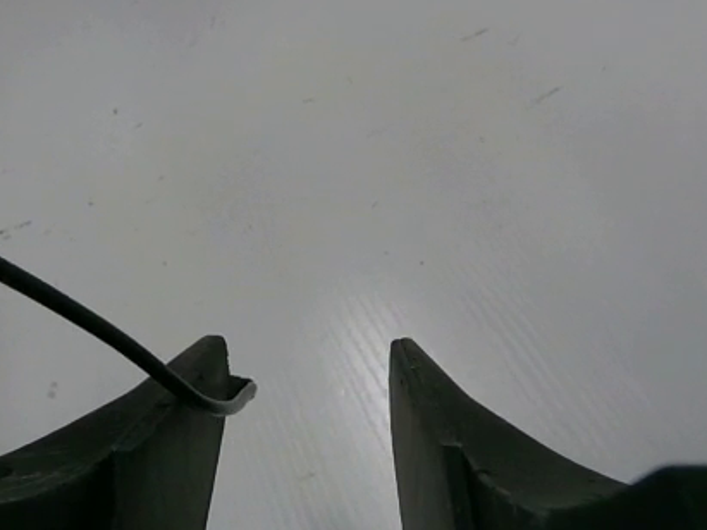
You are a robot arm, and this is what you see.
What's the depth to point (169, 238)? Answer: Roughly 36.5 centimetres.
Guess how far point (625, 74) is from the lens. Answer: 35.1 centimetres from the camera.
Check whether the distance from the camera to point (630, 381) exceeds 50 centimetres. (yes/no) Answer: no
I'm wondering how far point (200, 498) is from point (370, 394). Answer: Around 17.6 centimetres.
